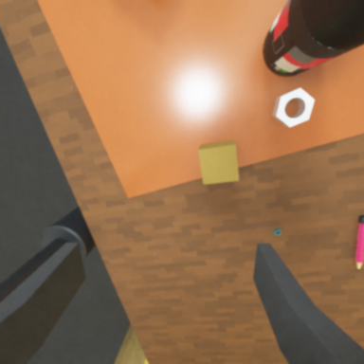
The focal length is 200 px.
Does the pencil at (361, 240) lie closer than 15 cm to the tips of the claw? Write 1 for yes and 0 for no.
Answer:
0
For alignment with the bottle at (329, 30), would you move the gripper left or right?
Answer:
Right.
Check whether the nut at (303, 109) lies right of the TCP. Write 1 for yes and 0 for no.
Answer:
1
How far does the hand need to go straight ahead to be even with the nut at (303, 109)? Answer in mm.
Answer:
191 mm.
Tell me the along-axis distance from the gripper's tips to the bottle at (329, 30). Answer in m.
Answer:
0.072 m.
